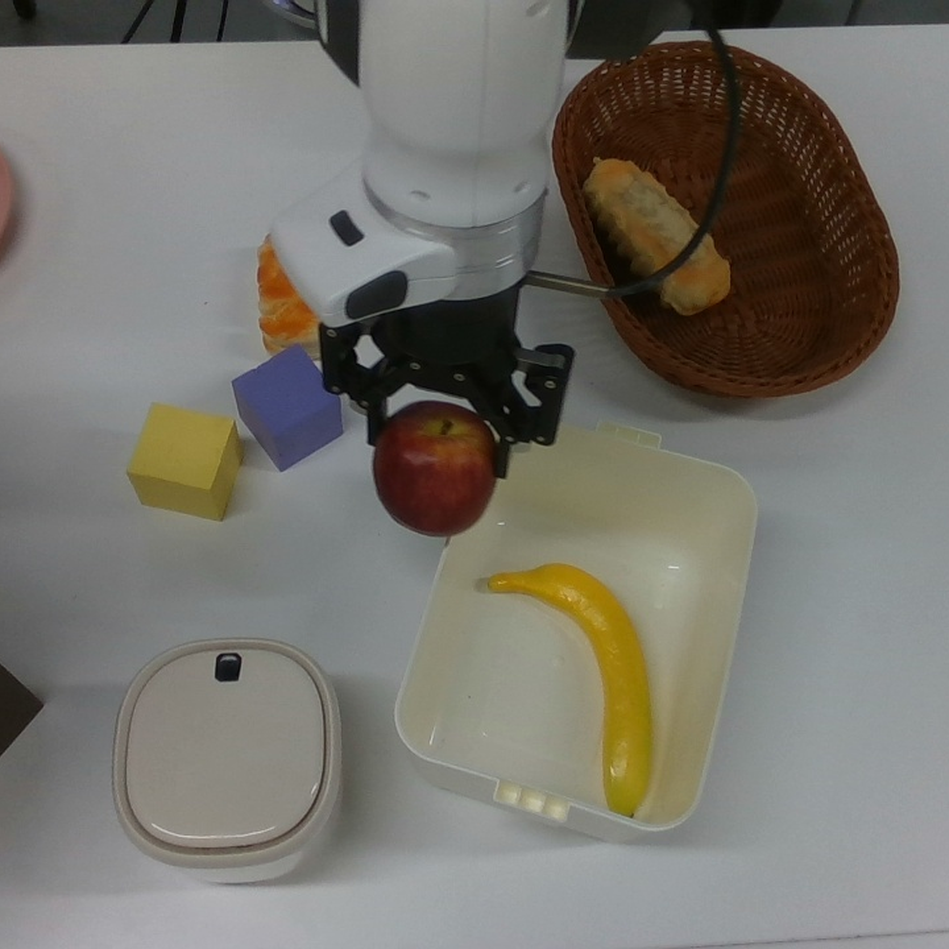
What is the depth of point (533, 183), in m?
0.525
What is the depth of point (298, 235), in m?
0.547
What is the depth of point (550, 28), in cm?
45.8
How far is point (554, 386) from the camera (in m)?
0.633
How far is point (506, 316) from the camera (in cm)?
60.0
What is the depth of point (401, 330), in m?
0.601
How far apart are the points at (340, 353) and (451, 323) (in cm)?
10.3
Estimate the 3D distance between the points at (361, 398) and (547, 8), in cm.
28.8
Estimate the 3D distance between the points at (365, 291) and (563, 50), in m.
0.134
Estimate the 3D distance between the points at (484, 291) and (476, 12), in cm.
14.7
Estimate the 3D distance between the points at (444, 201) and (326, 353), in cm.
17.5
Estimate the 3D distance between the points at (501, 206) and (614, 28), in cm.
11.0
